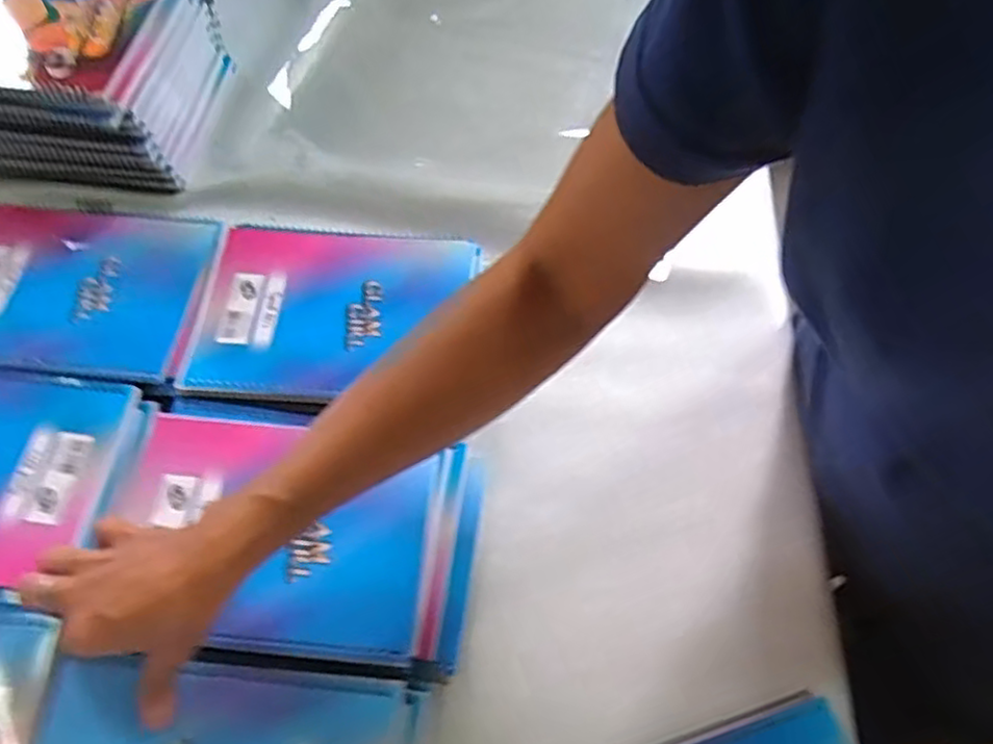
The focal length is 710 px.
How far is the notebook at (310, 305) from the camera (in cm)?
53.3
